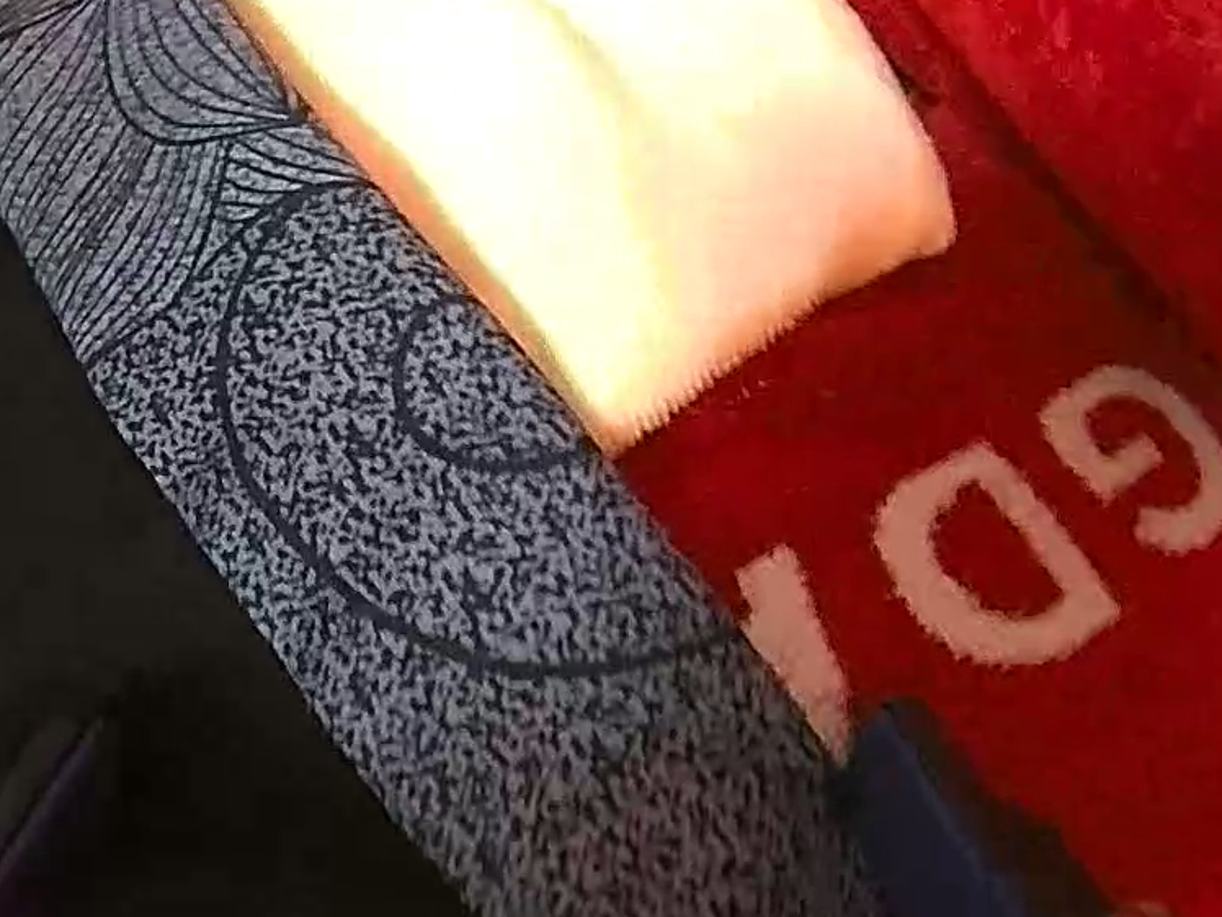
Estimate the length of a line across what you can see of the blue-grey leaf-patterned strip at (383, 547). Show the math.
Actual size ≈ 4.1 cm
Edges: (266, 636), (563, 411)
Apparent size = √((563 − 266)² + (636 − 411)²) = 373 px
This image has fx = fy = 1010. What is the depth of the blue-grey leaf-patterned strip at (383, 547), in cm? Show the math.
Distance from the camera = focal length × actual size ÷ apparent size = 1010 × 4.1 ÷ 373 = 11.1 cm
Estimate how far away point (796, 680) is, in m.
0.104
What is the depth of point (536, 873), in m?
0.096
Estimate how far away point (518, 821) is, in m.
0.098
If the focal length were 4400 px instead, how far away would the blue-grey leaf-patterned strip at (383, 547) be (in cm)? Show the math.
Distance from the camera = focal length × actual size ÷ apparent size = 4400 × 4.1 ÷ 373 = 48.4 cm
